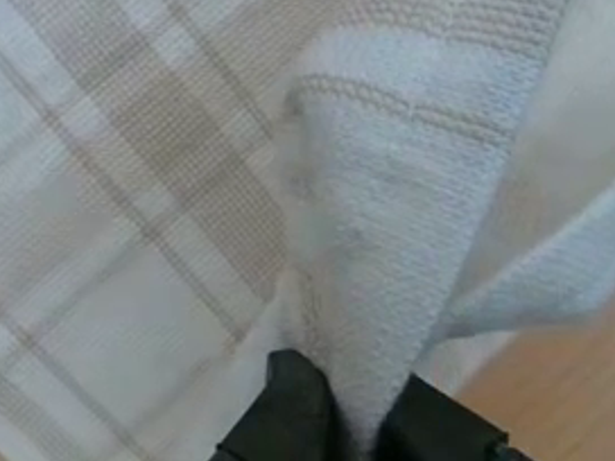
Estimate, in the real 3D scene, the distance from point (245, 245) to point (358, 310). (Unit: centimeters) 10.2 centimeters
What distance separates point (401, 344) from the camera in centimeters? 9.1 centimeters
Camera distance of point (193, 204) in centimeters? 18.7 centimeters
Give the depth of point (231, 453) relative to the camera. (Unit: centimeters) 7.1 centimeters
